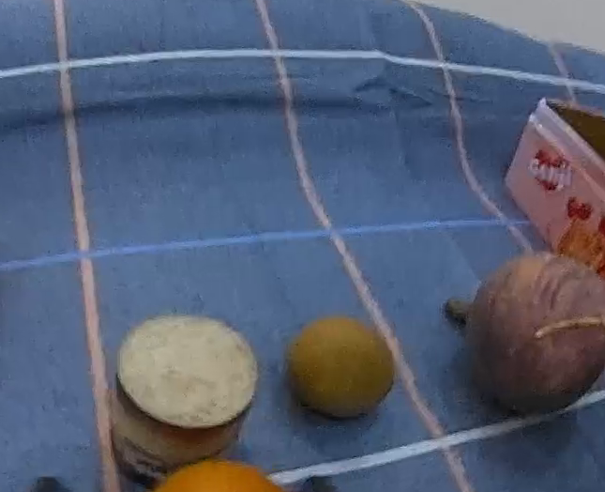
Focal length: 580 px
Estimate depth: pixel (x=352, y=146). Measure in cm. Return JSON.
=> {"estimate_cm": 24.7}
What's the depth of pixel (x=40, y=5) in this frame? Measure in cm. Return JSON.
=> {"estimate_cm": 21.9}
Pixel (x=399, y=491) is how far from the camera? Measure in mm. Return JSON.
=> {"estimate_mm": 137}
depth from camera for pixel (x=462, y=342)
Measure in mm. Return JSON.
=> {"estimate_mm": 185}
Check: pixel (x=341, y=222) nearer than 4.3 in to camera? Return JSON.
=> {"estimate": false}
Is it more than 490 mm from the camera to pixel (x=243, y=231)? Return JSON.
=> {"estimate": false}
